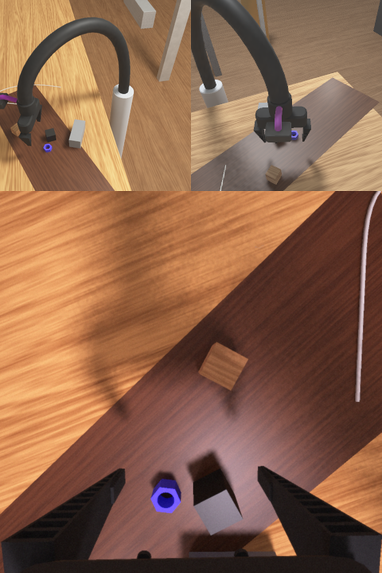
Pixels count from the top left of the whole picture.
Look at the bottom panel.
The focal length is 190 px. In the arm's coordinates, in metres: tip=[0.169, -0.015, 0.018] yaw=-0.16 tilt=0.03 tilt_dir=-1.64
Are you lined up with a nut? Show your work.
Nut: at (166, 502)
Going straight down, the gripper lands at: (190, 444)
Gap right in the picture ≈ -0.026 m
Gap up in the picture ≈ -0.058 m
Picture right, in the arm's axes = (cos(yaw), sin(yaw)) = (cos(-0.16), sin(-0.16)) = (0.987, -0.159)
Picture up, in the arm's axes = (-sin(yaw), cos(yaw)) = (0.159, 0.987)
Move = gap right * picture right + gap up * picture up = -0.026 * (0.987, -0.159) + (-0.058) * (0.159, 0.987) = (-0.035, -0.053) m
Goal = tip + move = (0.169, -0.015) + (-0.035, -0.053) = (0.134, -0.068) m
Distance to move = sqrt((-0.035)^2 + (-0.053)^2) = 0.064 m
Lined up (within 0.02 m)? 0.064 >= 0.02, so no
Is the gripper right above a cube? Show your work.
Cube: at (216, 502)
Going straight down, the gripper lands at: (190, 444)
Gap right in the picture ≈ 0.021 m
Gap up in the picture ≈ -0.038 m
Picture right, in the arm's axes = (cos(yaw), sin(yaw)) = (cos(-0.16), sin(-0.16)) = (0.987, -0.159)
Picture up, in the arm's axes = (-sin(yaw), cos(yaw)) = (0.159, 0.987)
Move = gap right * picture right + gap up * picture up = 0.021 * (0.987, -0.159) + (-0.038) * (0.159, 0.987) = (0.015, -0.041) m
Goal = tip + move = (0.169, -0.015) + (0.015, -0.041) = (0.184, -0.056) m
Distance to move = sqrt(0.015^2 + (-0.041)^2) = 0.044 m
Lined up (within 0.02 m)? 0.044 >= 0.02, so no
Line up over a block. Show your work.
Block: at (222, 365)
Going straight down, the gripper lands at: (190, 444)
Gap right in the picture ≈ 0.027 m
Gap up in the picture ≈ 0.081 m
Picture right, in the arm's axes = (cos(yaw), sin(yaw)) = (cos(-0.16), sin(-0.16)) = (0.987, -0.159)
Picture up, in the arm's axes = (-sin(yaw), cos(yaw)) = (0.159, 0.987)
Move = gap right * picture right + gap up * picture up = 0.027 * (0.987, -0.159) + 0.081 * (0.159, 0.987) = (0.040, 0.076) m
Goal = tip + move = (0.169, -0.015) + (0.040, 0.076) = (0.209, 0.061) m
Distance to move = sqrt(0.040^2 + 0.076^2) = 0.086 m
Lined up before moving (within 0.02 m)? 0.086 >= 0.02, so no
